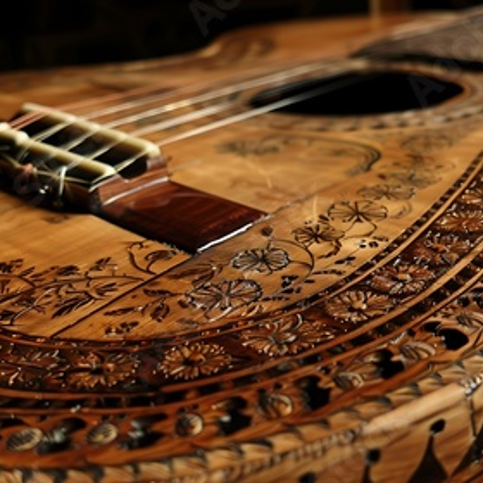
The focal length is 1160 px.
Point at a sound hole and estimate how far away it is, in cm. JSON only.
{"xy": [359, 94], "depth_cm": 50.9}
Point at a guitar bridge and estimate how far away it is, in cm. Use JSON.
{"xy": [87, 173], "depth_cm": 35.0}
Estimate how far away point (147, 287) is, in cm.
30.3
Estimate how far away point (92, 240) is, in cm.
33.0
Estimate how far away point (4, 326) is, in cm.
28.9
